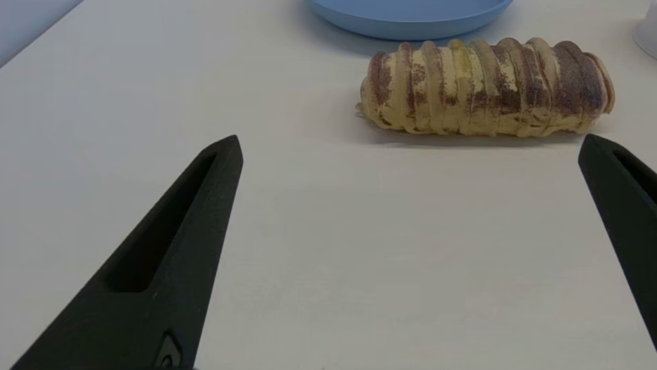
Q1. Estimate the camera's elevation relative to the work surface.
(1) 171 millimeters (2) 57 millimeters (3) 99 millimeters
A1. (1)

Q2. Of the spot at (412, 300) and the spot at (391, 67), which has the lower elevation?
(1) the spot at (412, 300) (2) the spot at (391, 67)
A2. (1)

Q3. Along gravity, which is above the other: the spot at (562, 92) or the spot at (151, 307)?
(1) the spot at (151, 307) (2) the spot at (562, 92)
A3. (1)

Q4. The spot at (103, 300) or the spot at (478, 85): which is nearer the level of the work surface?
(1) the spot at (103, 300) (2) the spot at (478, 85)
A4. (2)

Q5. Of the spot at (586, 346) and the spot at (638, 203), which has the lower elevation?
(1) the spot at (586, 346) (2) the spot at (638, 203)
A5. (1)

